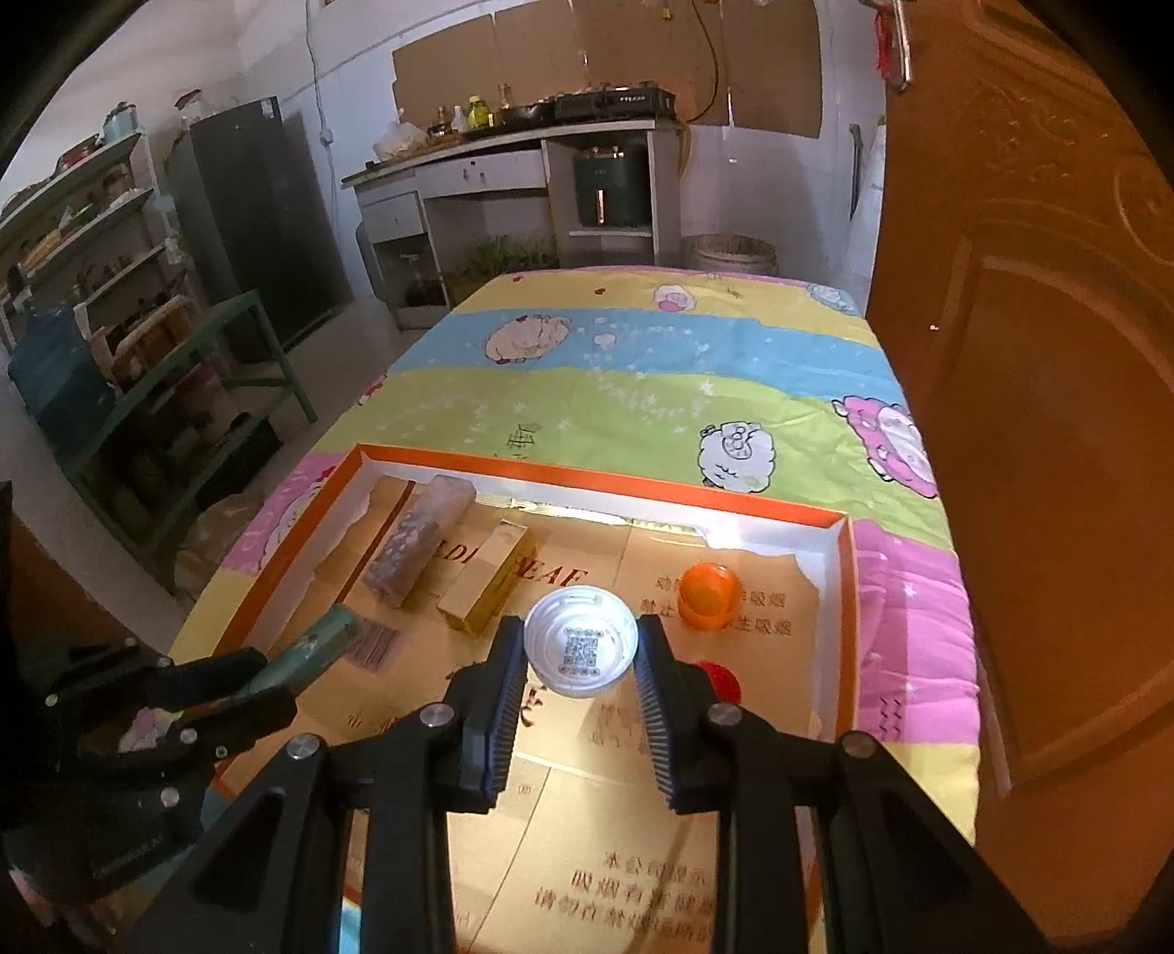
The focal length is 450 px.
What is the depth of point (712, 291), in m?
0.454
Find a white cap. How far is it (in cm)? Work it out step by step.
Position in the image: (580, 641)
Endpoints: (549, 593), (612, 684)
Size in pixels = √((612 − 549)² + (684 − 593)²) = 111 px
Real size ≈ 3.1 cm
Depth = focal length × real size / size in pixels = 450 × 3.1 / 111 = 12.6 cm
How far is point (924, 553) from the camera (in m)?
0.207
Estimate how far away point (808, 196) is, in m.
1.211
